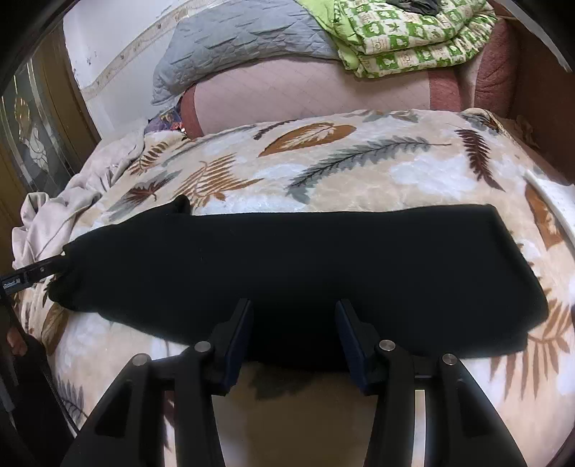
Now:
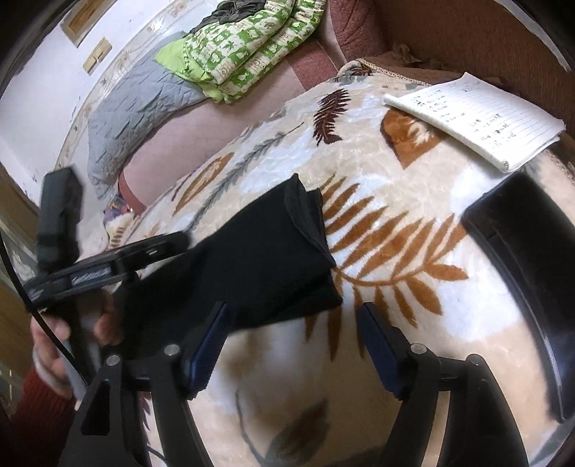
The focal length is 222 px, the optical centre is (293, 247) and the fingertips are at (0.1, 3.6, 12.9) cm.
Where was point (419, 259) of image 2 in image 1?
[554, 330]
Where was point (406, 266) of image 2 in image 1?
[549, 332]
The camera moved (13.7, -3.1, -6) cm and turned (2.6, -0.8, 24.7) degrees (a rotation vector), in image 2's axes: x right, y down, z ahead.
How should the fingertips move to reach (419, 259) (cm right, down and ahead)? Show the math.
In image 1: (554, 330)
Lens distortion: too large to triangulate
Depth ≈ 11.9 cm
Right of the camera ≈ 7.7 cm
Down from the camera ≈ 0.7 cm
From the fingertips = (right, down, depth) - fingertips = (7.7, 0.7, 11.9) - (0.1, 3.6, 12.9) = (7.6, -2.9, -1.0) cm
Between the fingers? no
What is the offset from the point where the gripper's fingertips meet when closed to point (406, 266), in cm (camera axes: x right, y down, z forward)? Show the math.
In image 1: (549, 332)
Lens distortion: too large to triangulate
Depth ≈ 12.1 cm
Right of the camera ≈ 6.8 cm
Down from the camera ≈ 1.2 cm
From the fingertips = (right, down, depth) - fingertips = (6.8, 1.2, 12.1) - (0.1, 3.6, 12.9) = (6.7, -2.4, -0.8) cm
Between the fingers? no
